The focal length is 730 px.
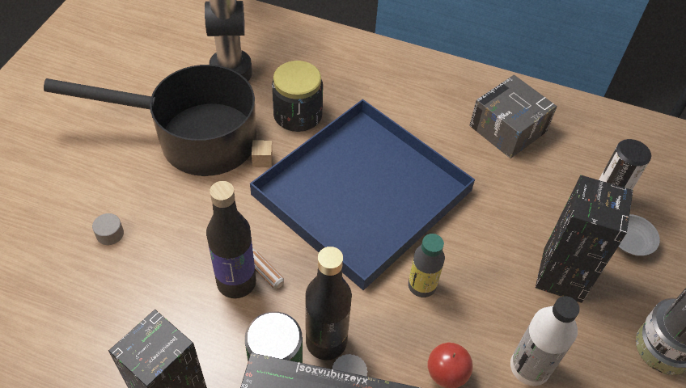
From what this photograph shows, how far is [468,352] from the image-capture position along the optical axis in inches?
41.22

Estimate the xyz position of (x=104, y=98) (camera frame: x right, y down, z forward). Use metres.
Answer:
(-0.386, -0.155, 1.175)

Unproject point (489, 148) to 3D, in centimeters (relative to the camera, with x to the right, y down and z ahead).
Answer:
(25.7, -8.0, 127.7)

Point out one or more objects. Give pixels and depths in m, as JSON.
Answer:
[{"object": "bowl", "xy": [640, 237], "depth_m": 1.172}, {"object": "tray", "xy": [362, 191], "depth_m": 1.207}]

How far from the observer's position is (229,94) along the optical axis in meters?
1.282

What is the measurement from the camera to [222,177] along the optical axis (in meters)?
1.216

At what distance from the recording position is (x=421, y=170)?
1.237 metres

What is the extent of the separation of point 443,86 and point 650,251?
0.473 m

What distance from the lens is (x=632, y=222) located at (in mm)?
1180

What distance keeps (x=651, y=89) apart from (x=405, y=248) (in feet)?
5.972

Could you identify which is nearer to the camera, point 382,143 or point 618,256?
point 618,256

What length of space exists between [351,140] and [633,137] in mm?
508

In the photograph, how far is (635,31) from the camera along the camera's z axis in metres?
2.764

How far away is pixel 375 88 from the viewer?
1353mm

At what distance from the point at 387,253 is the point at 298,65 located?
36.2 centimetres

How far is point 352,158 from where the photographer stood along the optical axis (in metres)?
1.247

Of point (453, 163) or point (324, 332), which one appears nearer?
point (324, 332)

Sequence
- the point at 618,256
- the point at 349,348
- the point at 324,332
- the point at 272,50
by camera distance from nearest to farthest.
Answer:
the point at 324,332, the point at 349,348, the point at 618,256, the point at 272,50
